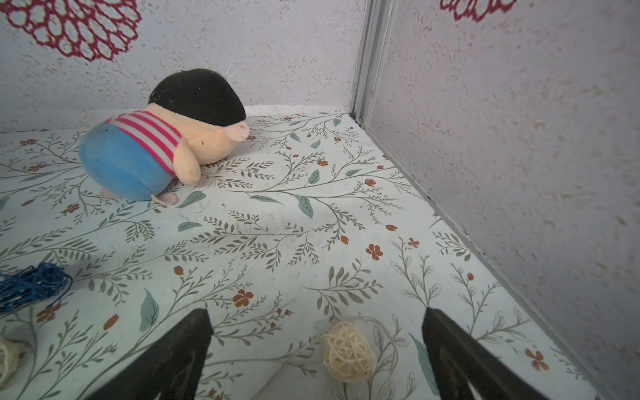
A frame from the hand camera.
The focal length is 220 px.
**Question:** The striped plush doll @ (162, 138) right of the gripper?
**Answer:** nope

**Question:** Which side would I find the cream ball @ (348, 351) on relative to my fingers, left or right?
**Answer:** I'm going with right.

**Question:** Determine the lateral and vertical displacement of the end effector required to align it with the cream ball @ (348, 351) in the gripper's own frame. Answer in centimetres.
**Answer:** The alignment correction needed for the cream ball @ (348, 351) in gripper coordinates is 1.8 cm right and 5.3 cm down.

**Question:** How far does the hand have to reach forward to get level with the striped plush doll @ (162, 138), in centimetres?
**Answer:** The striped plush doll @ (162, 138) is 16.5 cm ahead.

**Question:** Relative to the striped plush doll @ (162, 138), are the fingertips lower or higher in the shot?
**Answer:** In the shot, the fingertips appear lower than the striped plush doll @ (162, 138).

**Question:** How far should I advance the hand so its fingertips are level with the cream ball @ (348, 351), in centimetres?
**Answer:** Approximately 2.1 cm.

